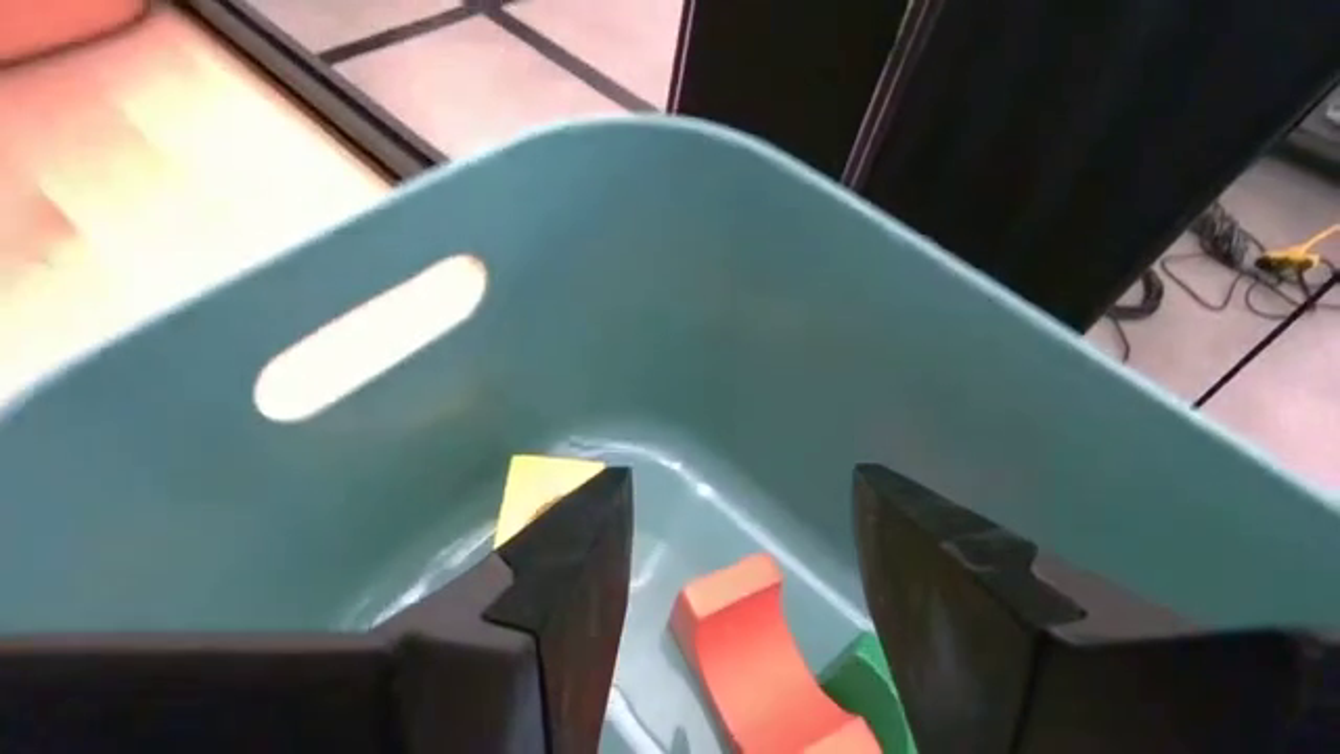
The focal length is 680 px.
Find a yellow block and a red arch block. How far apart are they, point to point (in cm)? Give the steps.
Yellow block: at (547, 478), depth ≈ 20.9 cm
Red arch block: at (779, 715), depth ≈ 18.6 cm
Gap in the image plane ≈ 9.2 cm
Depth gap = 20.9 - 18.6 = 2.3 cm
Distance = sqrt(gap in the image plane^2 + depth gap^2) = sqrt(9.2^2 + 2.3^2) = 9.5 cm
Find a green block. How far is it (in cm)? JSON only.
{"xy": [853, 679], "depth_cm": 19.2}
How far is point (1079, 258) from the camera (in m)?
1.182
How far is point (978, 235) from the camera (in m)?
1.215
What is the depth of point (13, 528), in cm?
11.5
